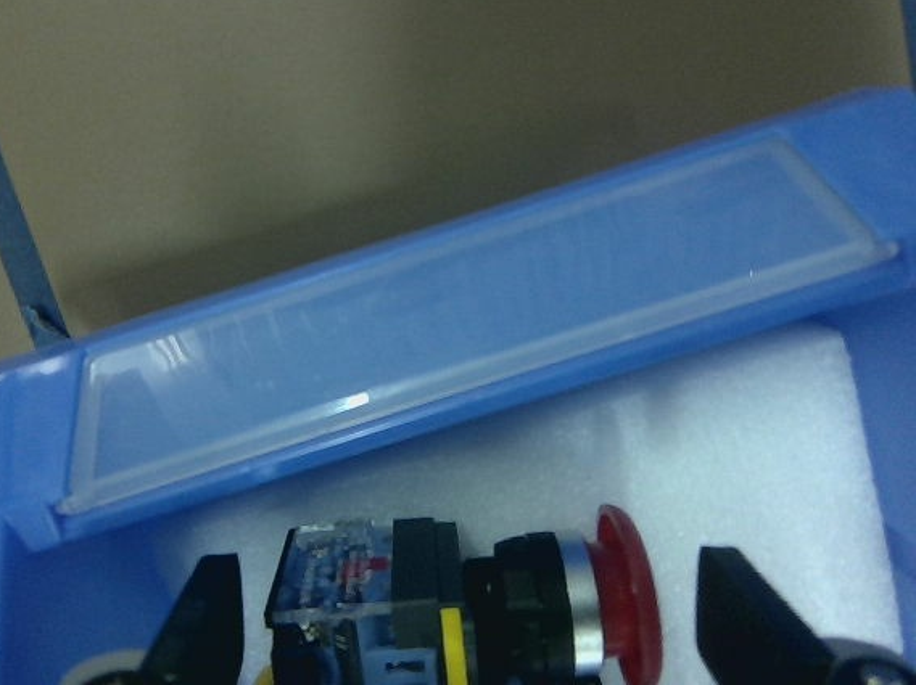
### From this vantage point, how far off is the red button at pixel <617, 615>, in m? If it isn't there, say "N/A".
0.148 m

